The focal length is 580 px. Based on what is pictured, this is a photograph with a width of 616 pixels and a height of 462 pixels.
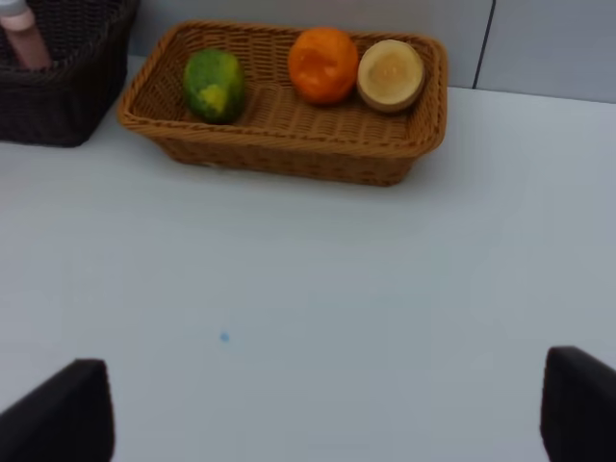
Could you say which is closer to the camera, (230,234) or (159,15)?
(230,234)

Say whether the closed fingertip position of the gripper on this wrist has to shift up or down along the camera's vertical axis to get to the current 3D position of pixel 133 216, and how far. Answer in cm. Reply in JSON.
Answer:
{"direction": "up", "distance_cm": 4.8}

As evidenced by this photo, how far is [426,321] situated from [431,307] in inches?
0.56

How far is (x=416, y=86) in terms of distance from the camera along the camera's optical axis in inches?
22.17

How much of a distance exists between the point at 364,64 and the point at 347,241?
0.628ft

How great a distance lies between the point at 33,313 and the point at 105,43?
0.256m

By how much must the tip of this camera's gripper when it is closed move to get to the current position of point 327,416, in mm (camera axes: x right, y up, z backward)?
(9, -90, -269)

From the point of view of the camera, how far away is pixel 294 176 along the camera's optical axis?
0.550 meters

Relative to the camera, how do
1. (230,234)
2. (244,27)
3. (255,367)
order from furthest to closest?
(244,27), (230,234), (255,367)

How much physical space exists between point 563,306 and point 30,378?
0.394 meters

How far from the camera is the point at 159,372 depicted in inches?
16.30

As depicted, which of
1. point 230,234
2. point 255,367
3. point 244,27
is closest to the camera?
point 255,367

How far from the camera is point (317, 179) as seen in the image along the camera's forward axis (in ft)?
1.793

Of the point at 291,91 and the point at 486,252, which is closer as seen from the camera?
the point at 486,252

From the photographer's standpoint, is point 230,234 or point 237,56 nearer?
point 230,234

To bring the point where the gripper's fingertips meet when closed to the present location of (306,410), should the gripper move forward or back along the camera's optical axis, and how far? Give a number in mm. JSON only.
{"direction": "forward", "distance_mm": 272}

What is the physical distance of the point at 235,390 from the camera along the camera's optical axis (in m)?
0.403

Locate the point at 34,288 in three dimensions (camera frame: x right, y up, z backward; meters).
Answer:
(-0.219, -0.042, -0.469)

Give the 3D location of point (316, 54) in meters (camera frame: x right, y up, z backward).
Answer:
(0.008, 0.178, -0.570)

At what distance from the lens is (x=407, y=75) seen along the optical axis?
0.564m

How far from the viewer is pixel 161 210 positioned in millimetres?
523

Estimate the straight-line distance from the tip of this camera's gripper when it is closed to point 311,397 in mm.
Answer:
290

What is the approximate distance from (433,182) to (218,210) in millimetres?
200

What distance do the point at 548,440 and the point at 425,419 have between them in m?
0.283

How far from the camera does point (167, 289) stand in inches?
18.25

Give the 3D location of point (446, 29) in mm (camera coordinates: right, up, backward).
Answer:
(142, 211, -598)

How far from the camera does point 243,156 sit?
536 millimetres
